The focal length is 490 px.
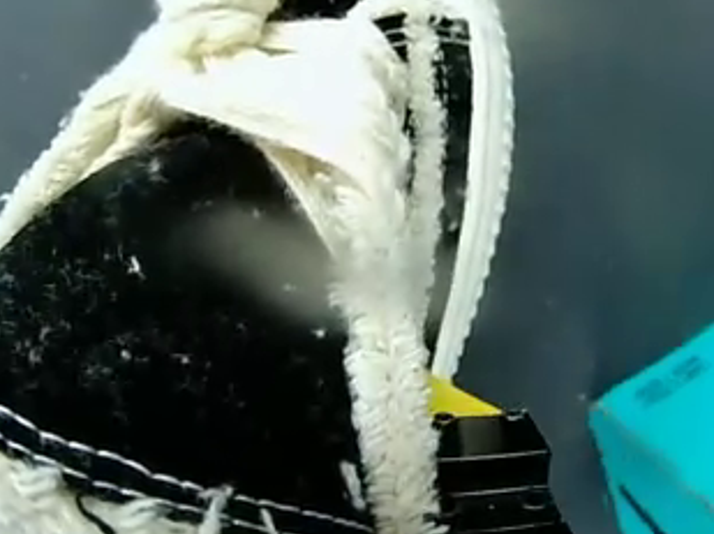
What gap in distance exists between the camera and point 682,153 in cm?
24.4

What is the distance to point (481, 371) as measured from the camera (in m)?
0.263

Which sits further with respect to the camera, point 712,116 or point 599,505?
point 599,505

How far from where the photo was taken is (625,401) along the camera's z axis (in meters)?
0.245

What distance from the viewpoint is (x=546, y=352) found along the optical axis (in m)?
0.261

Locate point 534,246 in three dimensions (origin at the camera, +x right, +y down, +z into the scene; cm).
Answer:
(9.6, -1.0, 25.3)

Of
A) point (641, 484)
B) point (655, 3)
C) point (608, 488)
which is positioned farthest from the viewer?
point (608, 488)

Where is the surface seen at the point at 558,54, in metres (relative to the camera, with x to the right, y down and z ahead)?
(0.113, -0.117, 0.238)

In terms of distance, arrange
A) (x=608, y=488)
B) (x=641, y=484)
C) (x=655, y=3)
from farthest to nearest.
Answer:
(x=608, y=488), (x=655, y=3), (x=641, y=484)

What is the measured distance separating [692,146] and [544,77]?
0.109m

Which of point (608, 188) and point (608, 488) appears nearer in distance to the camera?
point (608, 188)

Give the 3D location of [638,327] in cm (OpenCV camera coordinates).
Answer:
(16.7, 4.2, 25.8)

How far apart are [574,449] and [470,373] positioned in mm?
91

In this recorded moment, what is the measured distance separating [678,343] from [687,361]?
2.2cm

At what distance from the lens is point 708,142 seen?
9.53 inches

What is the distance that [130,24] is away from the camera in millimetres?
240

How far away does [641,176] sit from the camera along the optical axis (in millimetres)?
246

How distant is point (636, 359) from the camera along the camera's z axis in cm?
26.1

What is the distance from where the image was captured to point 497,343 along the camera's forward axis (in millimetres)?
260

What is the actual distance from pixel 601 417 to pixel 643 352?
0.161 feet

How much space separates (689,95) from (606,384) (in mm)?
187

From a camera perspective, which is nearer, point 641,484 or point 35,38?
point 641,484

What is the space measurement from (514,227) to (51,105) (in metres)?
0.284
